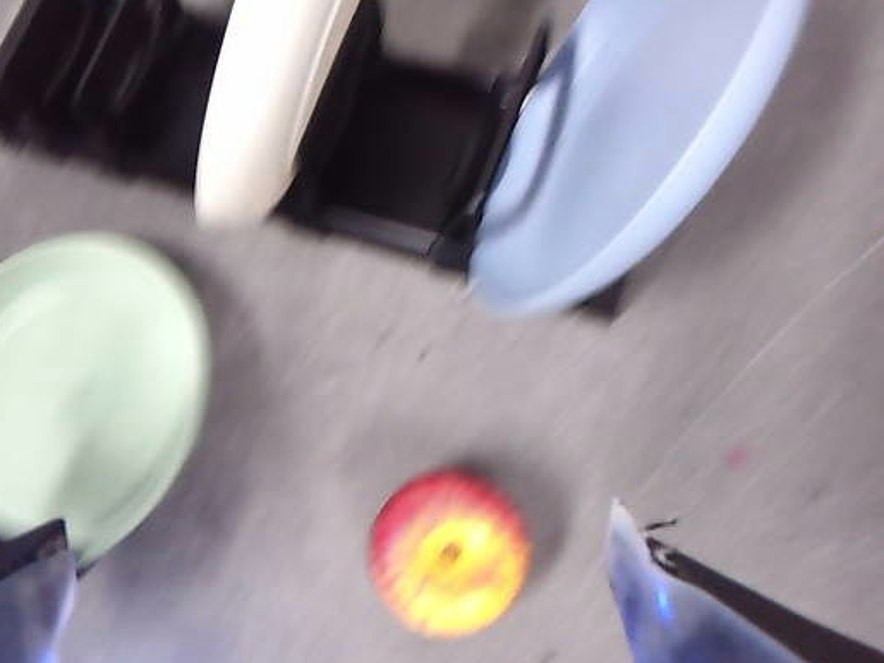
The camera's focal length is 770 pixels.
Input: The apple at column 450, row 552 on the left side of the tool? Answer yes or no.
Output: No.
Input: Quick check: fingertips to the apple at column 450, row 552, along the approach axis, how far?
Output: 167 mm more.
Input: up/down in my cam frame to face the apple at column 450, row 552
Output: Down from the camera's view.
